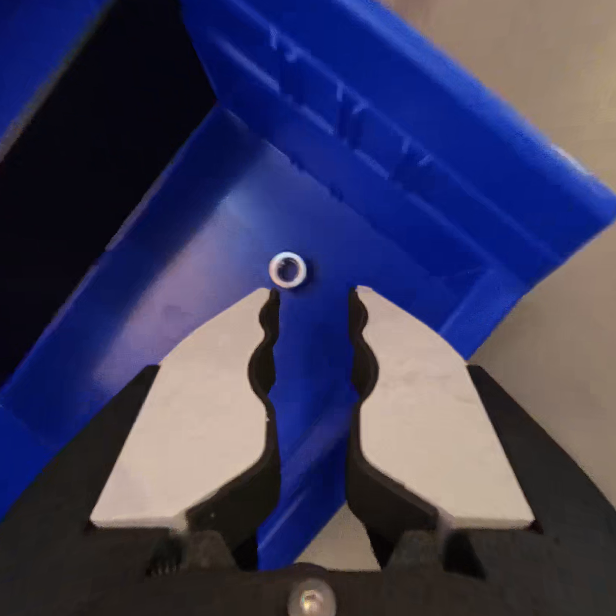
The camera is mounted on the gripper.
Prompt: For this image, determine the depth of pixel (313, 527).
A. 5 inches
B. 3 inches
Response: A.

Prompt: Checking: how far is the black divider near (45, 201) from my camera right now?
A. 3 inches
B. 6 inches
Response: B.

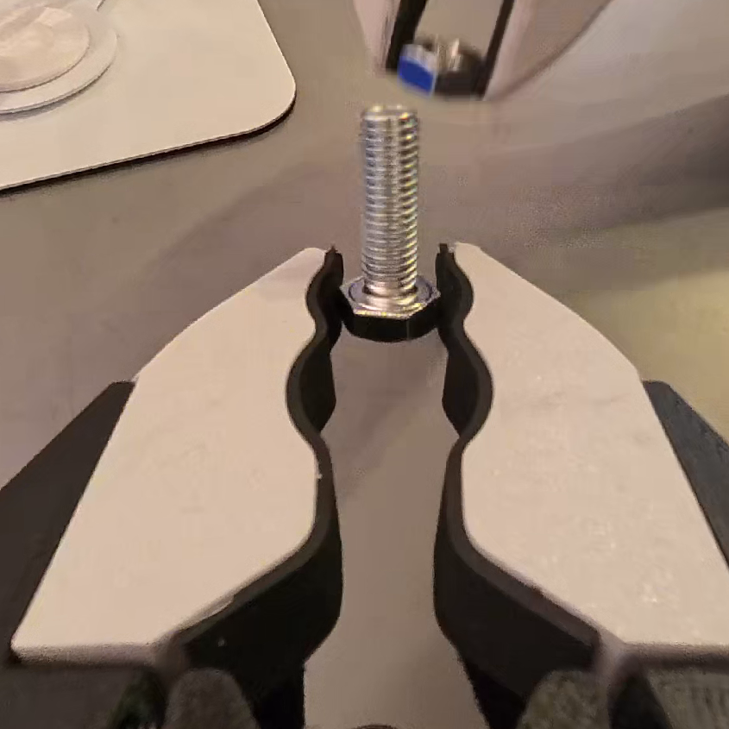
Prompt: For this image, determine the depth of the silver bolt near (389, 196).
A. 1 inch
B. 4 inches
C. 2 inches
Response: B.

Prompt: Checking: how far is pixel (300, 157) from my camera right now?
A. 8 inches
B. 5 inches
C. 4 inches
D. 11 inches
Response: D.

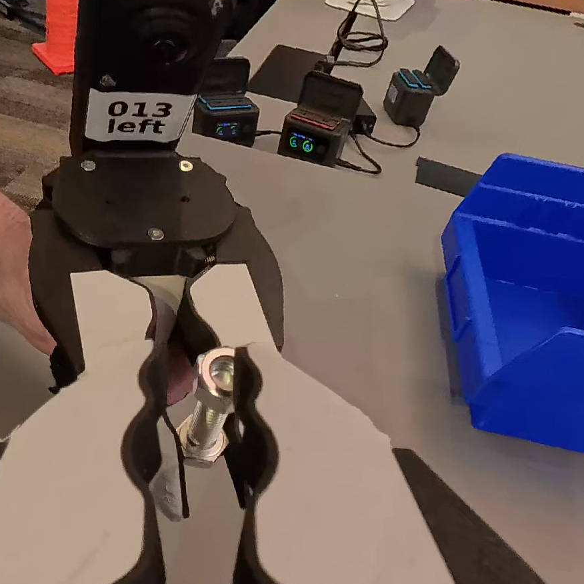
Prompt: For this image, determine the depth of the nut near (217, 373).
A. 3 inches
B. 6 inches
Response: B.

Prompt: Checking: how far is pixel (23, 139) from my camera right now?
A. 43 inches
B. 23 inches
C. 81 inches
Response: C.

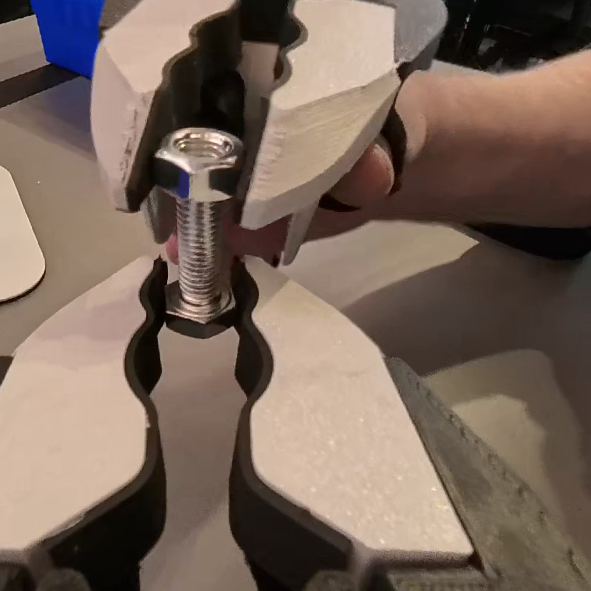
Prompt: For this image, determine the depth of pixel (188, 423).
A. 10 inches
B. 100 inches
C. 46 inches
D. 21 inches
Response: A.

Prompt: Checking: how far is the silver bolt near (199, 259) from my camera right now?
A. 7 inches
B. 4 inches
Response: B.

